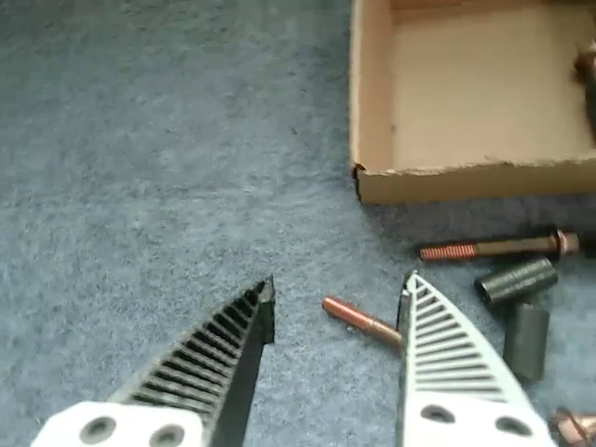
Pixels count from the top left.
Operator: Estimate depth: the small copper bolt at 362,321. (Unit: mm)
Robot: About 220 millimetres.
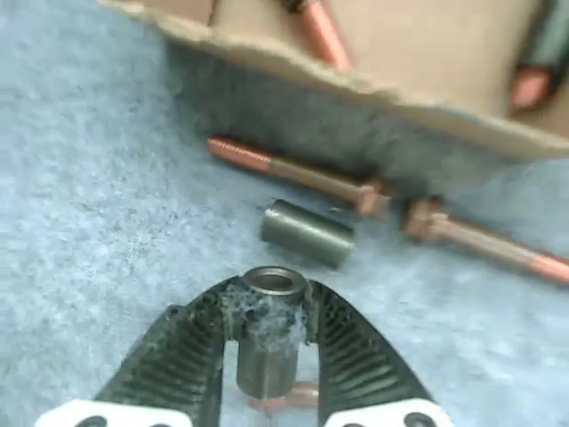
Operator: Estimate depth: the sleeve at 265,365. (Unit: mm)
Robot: About 108 millimetres.
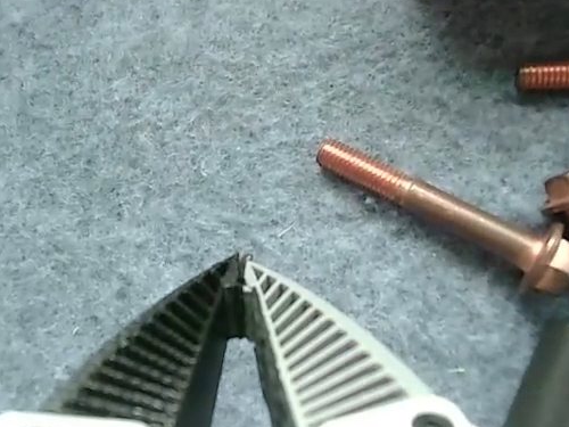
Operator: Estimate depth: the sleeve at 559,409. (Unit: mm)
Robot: About 122 millimetres.
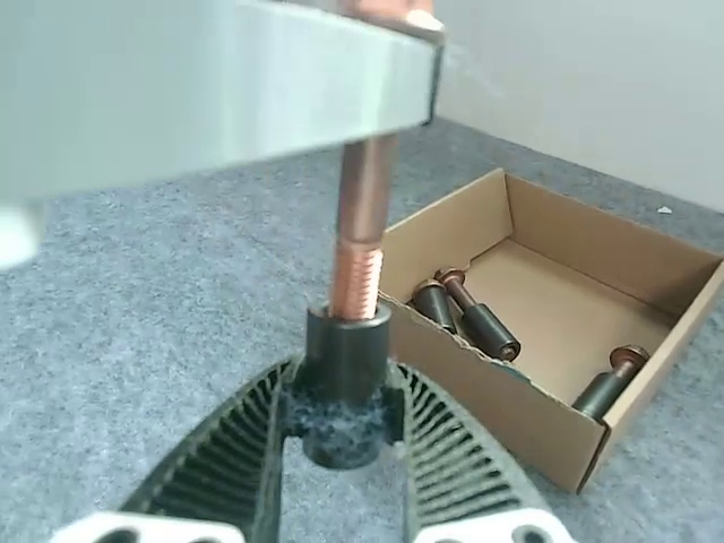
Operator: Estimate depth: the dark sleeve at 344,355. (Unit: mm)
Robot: About 102 millimetres.
